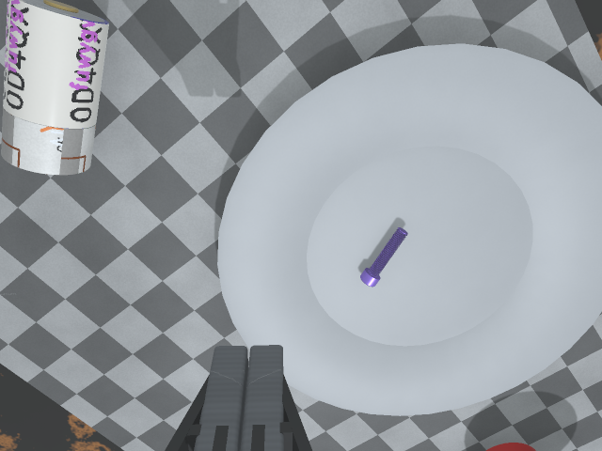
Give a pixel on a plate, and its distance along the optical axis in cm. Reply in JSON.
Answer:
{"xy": [467, 213], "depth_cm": 21.3}

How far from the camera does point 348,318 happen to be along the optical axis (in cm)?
23.8

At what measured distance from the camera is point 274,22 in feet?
0.588

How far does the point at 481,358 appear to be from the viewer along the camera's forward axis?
244 millimetres

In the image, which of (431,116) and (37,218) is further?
(37,218)

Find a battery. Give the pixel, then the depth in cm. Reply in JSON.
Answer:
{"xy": [51, 85], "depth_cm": 15.7}

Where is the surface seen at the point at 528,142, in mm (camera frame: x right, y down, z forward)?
(102, -37, 193)

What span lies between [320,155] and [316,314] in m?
0.090

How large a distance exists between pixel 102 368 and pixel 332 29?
22.4 cm

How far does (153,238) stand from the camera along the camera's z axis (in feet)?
0.719

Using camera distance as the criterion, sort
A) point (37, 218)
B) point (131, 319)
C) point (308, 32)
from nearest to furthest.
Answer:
point (308, 32) → point (37, 218) → point (131, 319)

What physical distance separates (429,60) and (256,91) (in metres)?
0.074

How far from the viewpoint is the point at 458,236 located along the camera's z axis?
0.717 feet

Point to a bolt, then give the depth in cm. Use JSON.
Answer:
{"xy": [383, 258], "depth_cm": 21.5}

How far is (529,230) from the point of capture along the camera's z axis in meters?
0.218

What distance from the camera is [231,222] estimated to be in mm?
201

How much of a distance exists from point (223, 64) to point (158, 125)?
4.1cm

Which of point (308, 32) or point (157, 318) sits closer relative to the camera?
point (308, 32)

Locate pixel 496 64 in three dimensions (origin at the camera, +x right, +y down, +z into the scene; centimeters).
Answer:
(7.9, -6.6, 17.5)

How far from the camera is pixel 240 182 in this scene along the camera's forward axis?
193 millimetres
